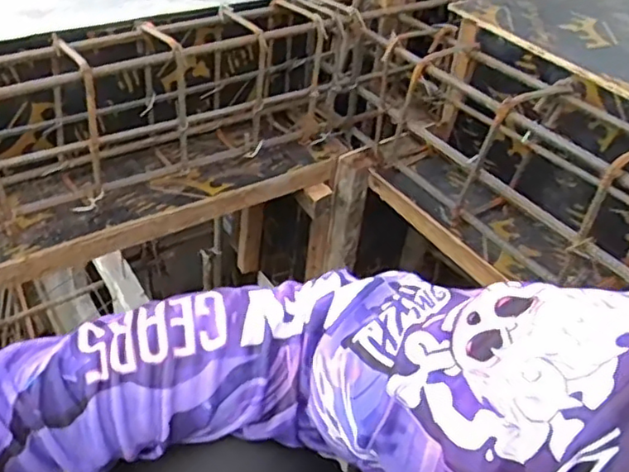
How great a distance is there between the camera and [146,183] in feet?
3.652

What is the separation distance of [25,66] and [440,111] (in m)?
0.866

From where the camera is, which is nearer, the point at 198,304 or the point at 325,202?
the point at 198,304

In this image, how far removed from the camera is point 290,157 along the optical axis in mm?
1243

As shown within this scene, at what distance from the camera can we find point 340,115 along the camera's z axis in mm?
1313

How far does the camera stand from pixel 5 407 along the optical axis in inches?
9.97

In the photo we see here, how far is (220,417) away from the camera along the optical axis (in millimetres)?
290

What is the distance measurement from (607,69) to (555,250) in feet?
1.021

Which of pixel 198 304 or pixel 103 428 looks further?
pixel 198 304

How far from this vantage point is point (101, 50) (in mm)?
1038

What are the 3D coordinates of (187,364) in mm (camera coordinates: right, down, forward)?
(-59, 60, 287)

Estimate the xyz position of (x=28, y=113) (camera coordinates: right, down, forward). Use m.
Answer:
(-0.497, -0.212, 1.023)

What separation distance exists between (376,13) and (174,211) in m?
0.606

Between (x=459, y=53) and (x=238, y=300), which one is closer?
(x=238, y=300)

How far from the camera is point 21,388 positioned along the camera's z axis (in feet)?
0.854

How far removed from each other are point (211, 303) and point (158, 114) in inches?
36.68

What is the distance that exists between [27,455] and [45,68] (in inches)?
34.73

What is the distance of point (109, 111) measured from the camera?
1.102m

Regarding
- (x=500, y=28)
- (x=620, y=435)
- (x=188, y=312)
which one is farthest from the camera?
(x=500, y=28)

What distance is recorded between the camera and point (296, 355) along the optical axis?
0.297 metres

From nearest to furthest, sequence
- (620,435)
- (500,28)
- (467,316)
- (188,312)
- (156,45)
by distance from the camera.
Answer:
(620,435), (467,316), (188,312), (156,45), (500,28)

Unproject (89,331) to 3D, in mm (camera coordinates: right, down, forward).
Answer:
(-110, 47, 297)

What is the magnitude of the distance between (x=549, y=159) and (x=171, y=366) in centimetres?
94.9
